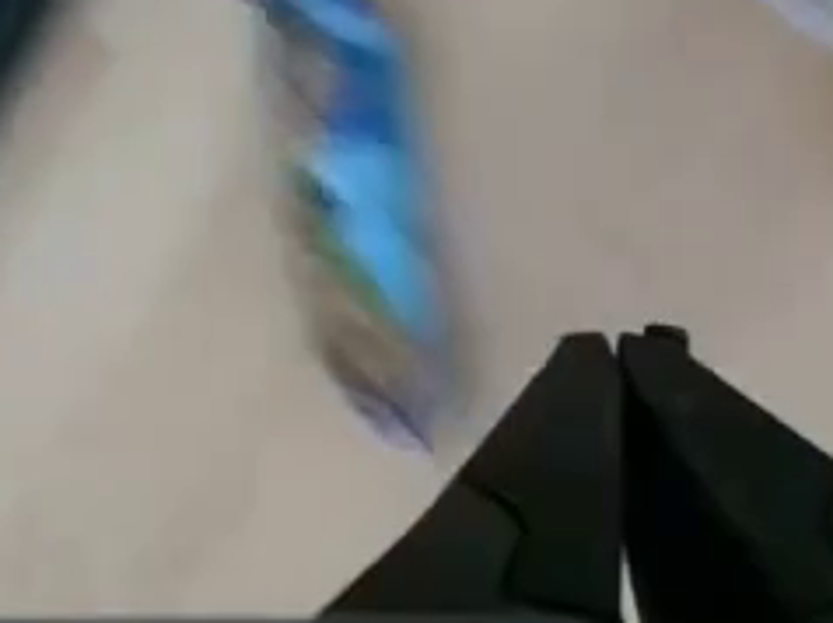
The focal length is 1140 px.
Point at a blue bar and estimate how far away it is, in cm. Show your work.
Position in the image: (351, 222)
Edge pixels: (293, 222), (428, 198)
Size in pixels = √((428 − 293)² + (222 − 198)²) = 137 px
Real size ≈ 3.9 cm
Distance from the camera = focal length × real size / size in pixels = 1140 × 3.9 / 137 = 32.5 cm
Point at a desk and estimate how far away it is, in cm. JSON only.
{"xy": [768, 194], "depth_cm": 29.1}
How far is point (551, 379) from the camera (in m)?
0.10
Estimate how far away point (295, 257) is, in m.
0.32
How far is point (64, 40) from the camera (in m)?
0.32
